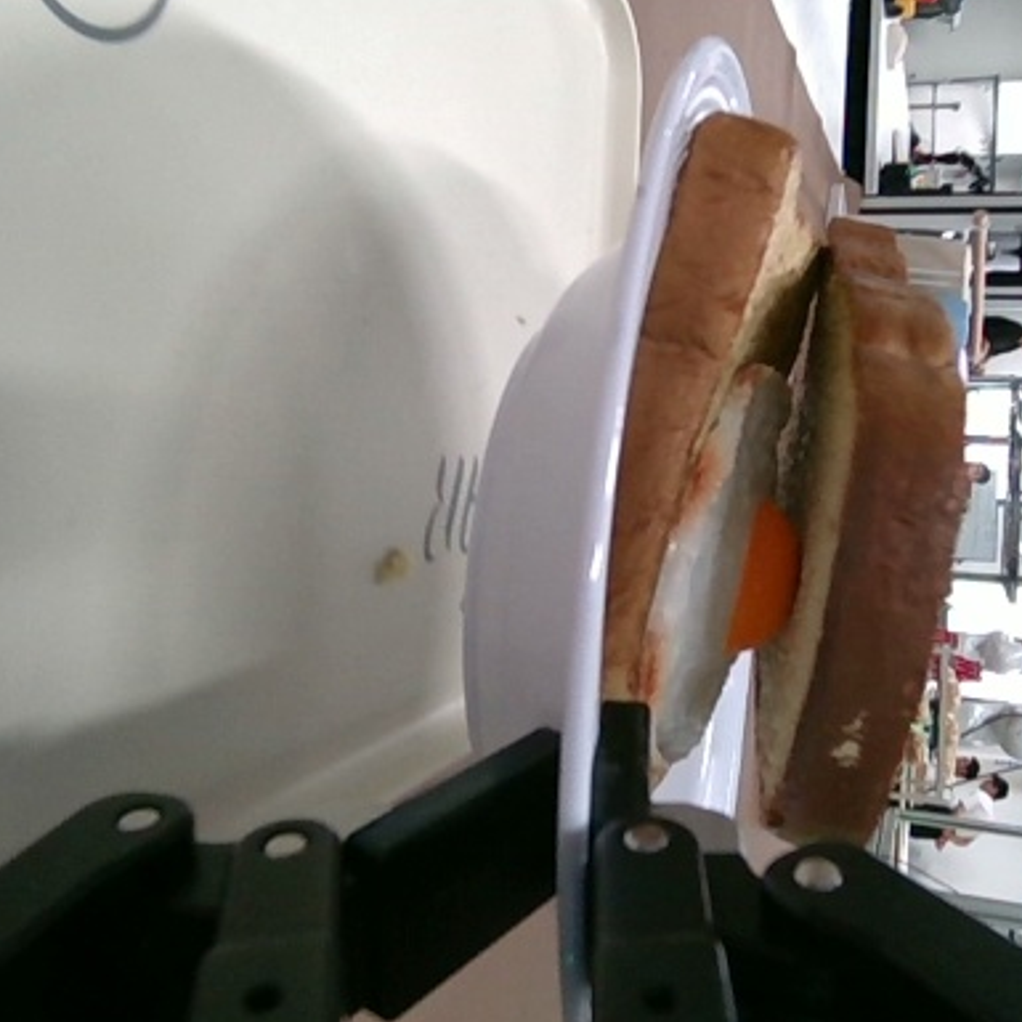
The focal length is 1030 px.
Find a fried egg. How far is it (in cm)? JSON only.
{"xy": [704, 556], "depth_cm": 17.4}
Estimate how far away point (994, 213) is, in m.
1.32
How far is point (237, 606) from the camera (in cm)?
21.0
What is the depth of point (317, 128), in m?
0.23
